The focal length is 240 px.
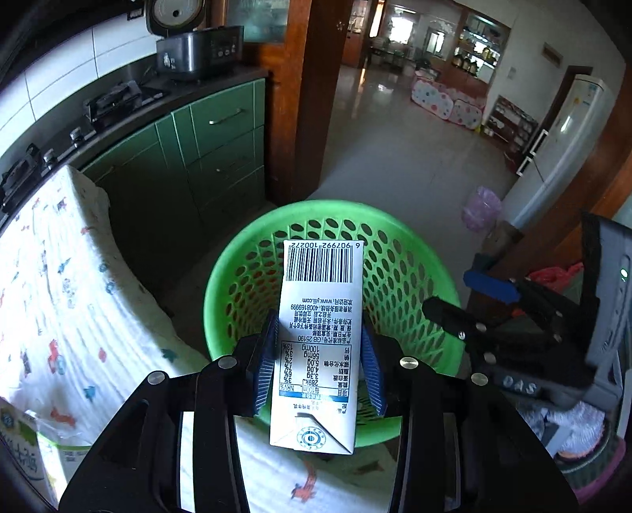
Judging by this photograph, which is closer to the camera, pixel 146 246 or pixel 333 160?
pixel 146 246

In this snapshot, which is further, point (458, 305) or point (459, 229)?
point (459, 229)

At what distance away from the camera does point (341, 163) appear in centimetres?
165.5

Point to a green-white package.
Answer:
(20,446)

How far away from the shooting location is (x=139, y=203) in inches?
23.36

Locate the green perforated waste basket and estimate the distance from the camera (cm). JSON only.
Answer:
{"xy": [245, 276], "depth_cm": 27.4}

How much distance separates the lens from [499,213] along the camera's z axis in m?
1.306

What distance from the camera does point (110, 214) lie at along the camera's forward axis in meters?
0.506

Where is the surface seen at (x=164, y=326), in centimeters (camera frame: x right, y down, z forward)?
(-15.4, 7.1, 20.2)

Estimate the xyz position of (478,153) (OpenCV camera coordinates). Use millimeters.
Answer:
(1964, -1244, 2324)

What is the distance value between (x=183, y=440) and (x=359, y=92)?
3.590 m

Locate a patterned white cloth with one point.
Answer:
(59, 296)

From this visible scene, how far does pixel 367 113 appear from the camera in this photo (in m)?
2.312

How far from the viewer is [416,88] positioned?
272.3 centimetres

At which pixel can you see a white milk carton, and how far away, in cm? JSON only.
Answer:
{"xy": [320, 336], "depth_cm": 10.5}

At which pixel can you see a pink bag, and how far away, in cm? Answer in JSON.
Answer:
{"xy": [480, 207], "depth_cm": 134.7}

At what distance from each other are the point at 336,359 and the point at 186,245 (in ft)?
3.236

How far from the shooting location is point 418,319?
0.297 meters

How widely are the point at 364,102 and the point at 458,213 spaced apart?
1.922 m

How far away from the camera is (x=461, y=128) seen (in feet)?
8.937

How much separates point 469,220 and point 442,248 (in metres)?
0.374

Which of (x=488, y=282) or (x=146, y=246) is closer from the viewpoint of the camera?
(x=488, y=282)
